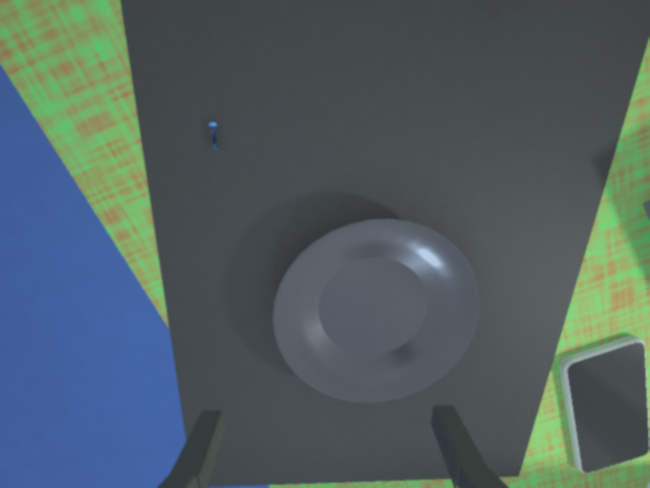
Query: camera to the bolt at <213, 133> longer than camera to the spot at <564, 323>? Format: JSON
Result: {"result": false}
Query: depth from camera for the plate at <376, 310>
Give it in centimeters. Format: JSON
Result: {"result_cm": 26.2}
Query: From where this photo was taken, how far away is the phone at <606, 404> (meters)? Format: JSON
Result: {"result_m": 0.302}
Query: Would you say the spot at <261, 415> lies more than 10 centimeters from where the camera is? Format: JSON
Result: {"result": true}
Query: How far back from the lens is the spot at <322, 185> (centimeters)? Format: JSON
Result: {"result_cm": 23.2}
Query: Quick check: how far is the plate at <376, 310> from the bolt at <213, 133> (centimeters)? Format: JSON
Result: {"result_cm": 18.2}
